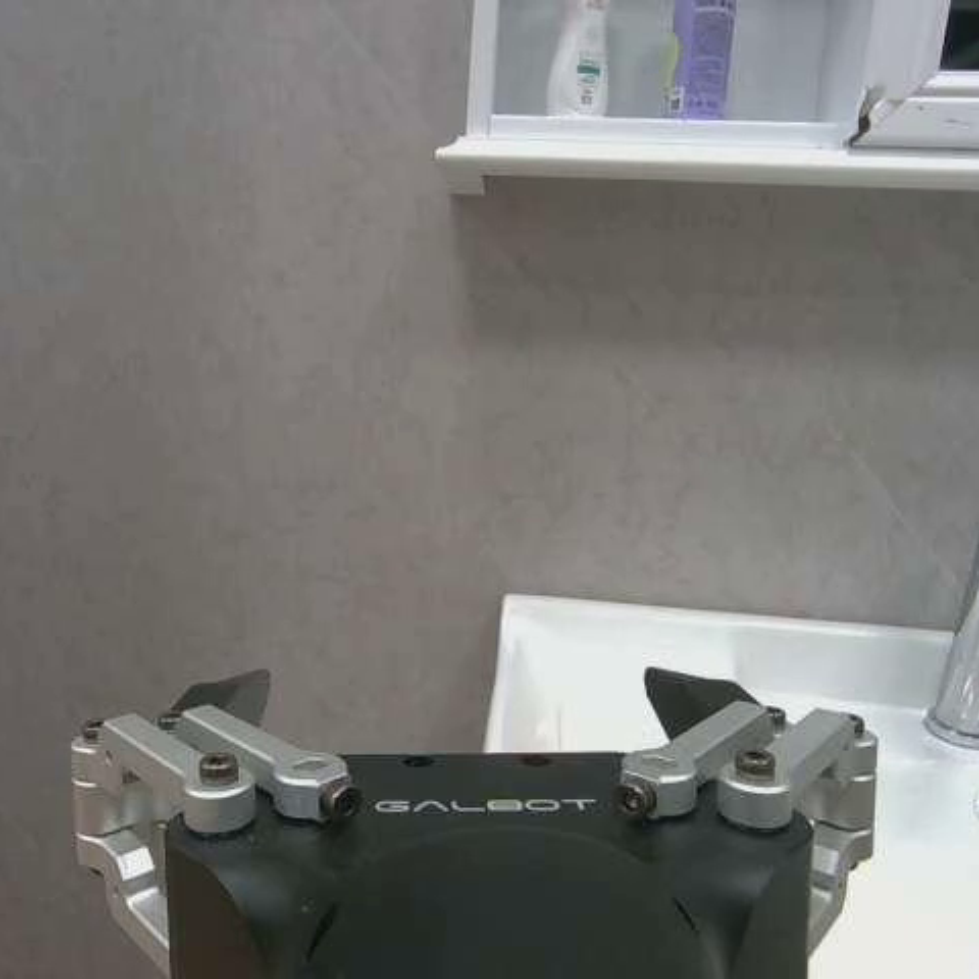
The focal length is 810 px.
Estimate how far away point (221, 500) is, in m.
0.792
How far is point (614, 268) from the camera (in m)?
0.698
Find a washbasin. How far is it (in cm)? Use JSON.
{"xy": [959, 896], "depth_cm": 61.7}
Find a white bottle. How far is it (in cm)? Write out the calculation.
Location: (580, 72)
Edge pixels: (556, 57), (607, 58)
Span in pixels = √((607 − 556)² + (58 − 57)²) = 51 px
Actual span ≈ 3.9 cm
Distance from the camera = focal length × actual span ÷ span in pixels = 810 × 3.9 ÷ 51 = 61.9 cm
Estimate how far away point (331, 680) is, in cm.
81.8
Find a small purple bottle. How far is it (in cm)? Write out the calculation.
Location: (702, 49)
Edge pixels: (676, 57), (729, 61)
Span in pixels = √((729 − 676)² + (61 − 57)²) = 53 px
Actual span ≈ 3.9 cm
Distance from the camera = focal length × actual span ÷ span in pixels = 810 × 3.9 ÷ 53 = 59.6 cm
